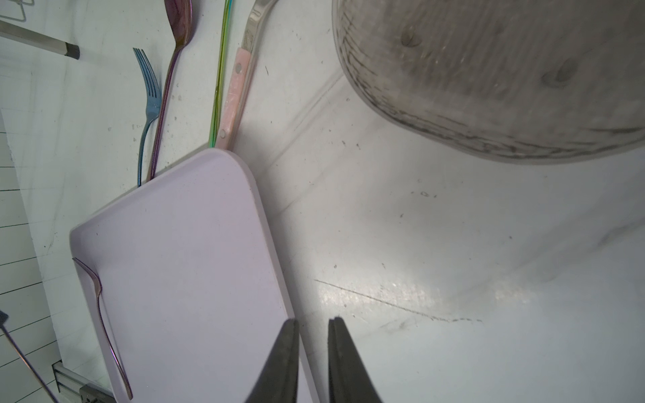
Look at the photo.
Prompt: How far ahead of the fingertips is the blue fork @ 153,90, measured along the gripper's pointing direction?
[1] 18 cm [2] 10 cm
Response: 1

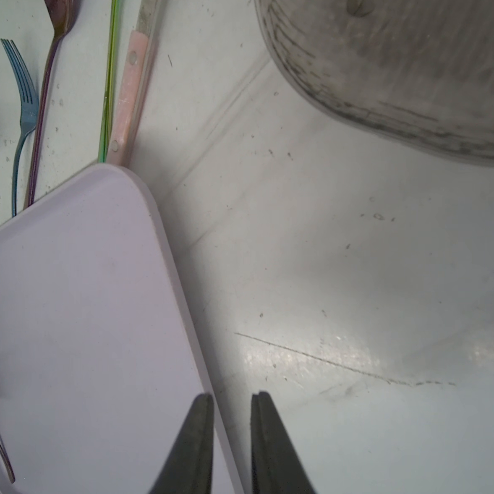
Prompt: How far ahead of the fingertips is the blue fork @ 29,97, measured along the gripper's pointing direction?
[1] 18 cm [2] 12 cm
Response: 1

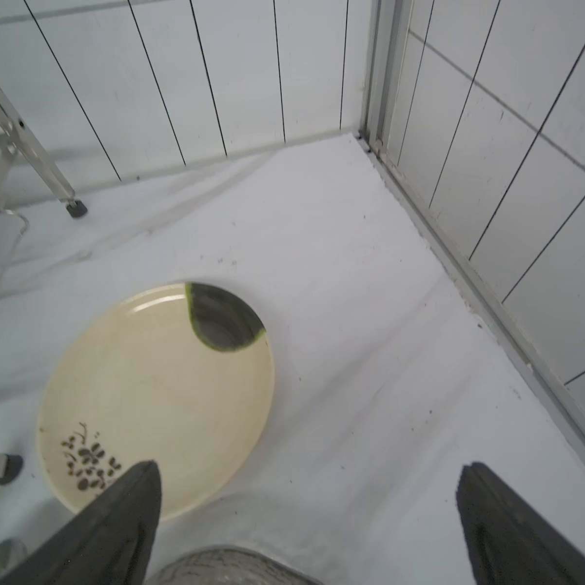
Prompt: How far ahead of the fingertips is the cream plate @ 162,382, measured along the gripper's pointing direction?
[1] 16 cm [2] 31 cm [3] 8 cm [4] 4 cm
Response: 1

